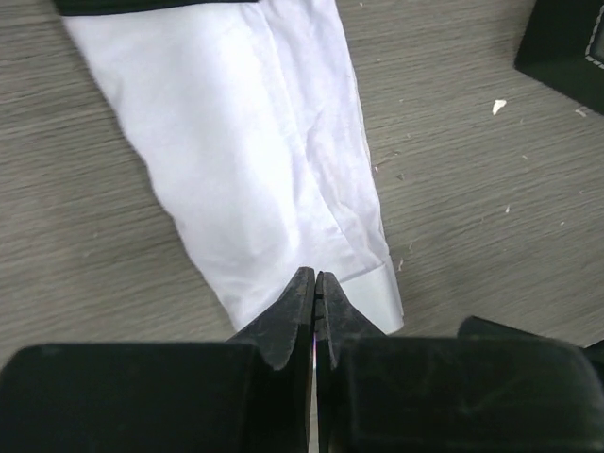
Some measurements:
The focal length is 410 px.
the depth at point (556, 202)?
0.255 m
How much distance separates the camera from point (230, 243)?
0.186 m
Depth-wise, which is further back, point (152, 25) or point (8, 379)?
point (152, 25)
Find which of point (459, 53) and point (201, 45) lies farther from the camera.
point (459, 53)
